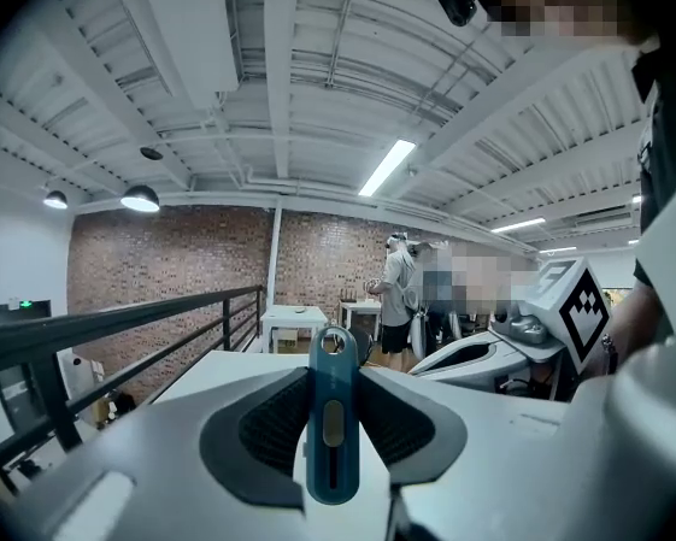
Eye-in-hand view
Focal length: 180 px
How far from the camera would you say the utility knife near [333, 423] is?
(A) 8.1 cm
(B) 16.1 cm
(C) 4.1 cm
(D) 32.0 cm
A
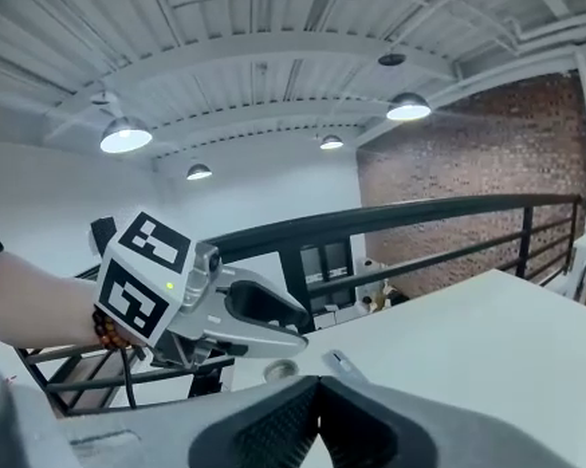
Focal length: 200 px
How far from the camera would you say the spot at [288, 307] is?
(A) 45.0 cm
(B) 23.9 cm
B
